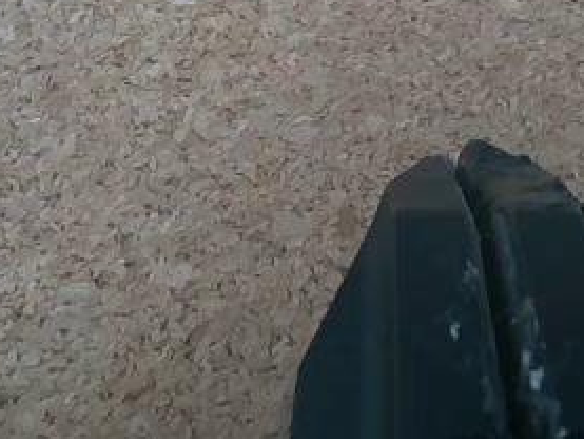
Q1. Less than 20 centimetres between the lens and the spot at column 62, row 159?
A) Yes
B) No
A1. A)

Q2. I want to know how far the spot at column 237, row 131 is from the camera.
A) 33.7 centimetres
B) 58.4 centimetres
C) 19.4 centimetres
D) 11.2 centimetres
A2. D)

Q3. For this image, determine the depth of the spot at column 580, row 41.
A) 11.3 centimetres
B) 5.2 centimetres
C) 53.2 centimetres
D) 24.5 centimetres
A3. A)

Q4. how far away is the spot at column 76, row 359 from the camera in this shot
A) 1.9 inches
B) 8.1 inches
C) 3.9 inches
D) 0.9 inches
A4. C)

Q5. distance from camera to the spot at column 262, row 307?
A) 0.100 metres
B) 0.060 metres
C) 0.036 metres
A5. A)

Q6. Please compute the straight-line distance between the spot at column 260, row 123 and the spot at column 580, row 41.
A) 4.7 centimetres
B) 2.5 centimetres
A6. A)

